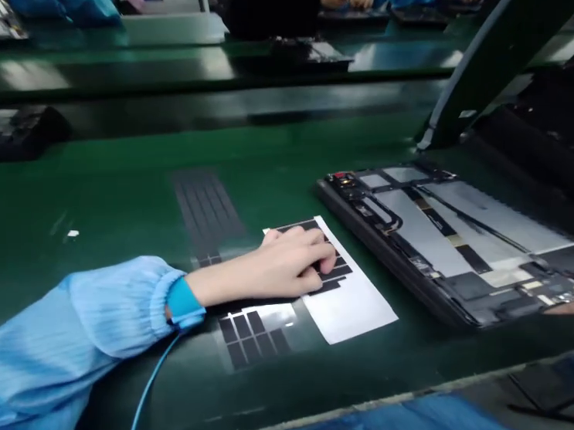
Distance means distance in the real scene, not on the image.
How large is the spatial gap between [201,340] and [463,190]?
13.26 inches

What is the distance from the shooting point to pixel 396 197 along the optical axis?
274 mm

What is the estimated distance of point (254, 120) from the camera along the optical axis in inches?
41.84

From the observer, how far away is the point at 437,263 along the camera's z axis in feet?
0.636

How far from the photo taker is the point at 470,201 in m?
0.266

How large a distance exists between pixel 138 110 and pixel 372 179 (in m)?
1.025

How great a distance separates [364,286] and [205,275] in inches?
5.94

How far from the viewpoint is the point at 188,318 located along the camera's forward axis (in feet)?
0.520

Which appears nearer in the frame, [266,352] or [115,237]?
[266,352]

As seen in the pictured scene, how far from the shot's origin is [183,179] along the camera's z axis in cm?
33.5

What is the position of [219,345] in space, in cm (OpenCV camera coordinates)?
(-5.7, 14.7, 18.3)

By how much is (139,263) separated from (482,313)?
0.832 feet

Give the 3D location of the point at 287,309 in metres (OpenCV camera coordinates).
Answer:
(0.000, 0.117, 0.209)

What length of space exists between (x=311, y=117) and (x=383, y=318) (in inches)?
42.39

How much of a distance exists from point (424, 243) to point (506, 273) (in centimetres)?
6.2

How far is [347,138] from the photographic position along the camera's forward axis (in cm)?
110.7

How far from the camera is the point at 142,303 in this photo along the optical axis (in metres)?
0.151

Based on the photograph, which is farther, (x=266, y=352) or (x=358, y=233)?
(x=358, y=233)

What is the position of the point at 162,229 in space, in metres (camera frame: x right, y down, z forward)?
(-0.144, 0.023, 0.270)

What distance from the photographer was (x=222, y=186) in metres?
0.326
